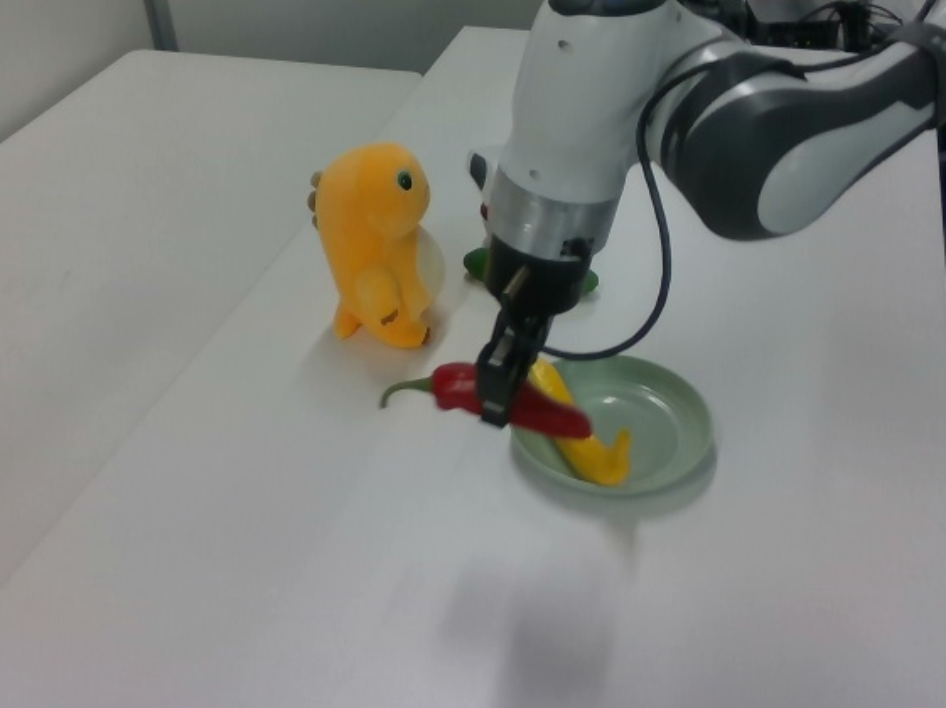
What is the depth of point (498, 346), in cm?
74.6
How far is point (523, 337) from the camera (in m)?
0.75
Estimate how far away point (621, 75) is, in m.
0.62
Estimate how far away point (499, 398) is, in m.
0.77
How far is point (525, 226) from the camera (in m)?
0.69
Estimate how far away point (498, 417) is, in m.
0.81
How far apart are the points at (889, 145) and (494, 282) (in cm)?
26.9
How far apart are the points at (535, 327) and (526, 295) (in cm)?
4.6
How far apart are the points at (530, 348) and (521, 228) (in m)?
0.12
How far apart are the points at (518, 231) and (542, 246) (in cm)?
1.9
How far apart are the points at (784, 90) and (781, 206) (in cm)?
7.0
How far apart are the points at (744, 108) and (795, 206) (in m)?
0.07
